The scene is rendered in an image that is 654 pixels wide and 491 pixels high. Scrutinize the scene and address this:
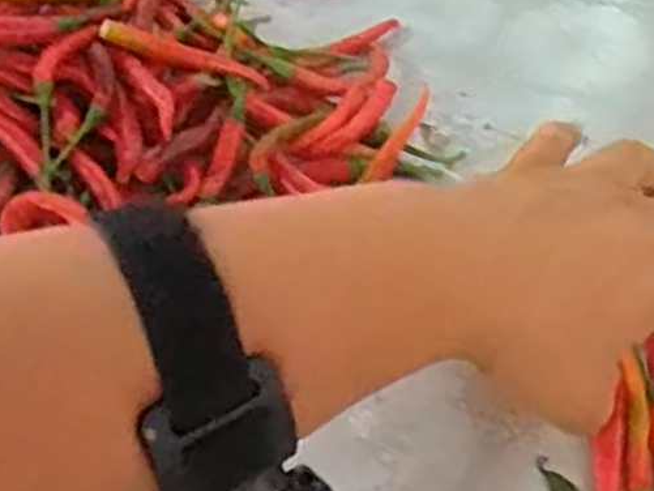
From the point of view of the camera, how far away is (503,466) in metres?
0.329

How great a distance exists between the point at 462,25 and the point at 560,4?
2.31 inches

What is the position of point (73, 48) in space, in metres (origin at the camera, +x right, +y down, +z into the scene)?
(-0.107, -0.083, 0.416)

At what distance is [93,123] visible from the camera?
1.316 feet

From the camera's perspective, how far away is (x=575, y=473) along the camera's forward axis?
1.068 ft

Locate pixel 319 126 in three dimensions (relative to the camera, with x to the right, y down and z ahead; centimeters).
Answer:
(-0.3, -5.2, 41.5)

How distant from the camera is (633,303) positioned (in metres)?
0.284

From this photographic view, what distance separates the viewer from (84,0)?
0.424 m

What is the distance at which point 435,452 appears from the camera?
0.330 m

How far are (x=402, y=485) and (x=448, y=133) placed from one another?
18.1 centimetres

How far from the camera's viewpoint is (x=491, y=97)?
46.1cm

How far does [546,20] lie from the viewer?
0.503 meters

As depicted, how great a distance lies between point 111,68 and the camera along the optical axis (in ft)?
1.344

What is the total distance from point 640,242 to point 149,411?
0.160 m

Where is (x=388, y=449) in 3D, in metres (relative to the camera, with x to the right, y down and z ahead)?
(0.021, 0.071, 0.327)
